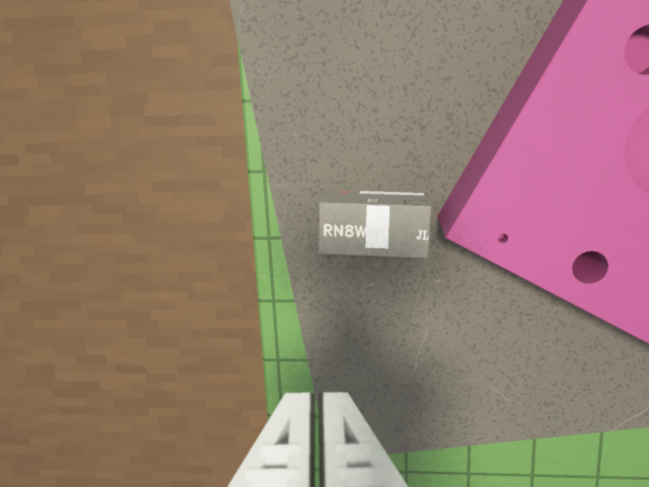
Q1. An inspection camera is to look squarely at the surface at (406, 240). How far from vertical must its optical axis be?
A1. Around 0 degrees

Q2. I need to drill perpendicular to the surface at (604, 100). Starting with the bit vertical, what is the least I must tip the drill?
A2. Around 0 degrees

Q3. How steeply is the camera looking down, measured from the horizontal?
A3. Around 73 degrees

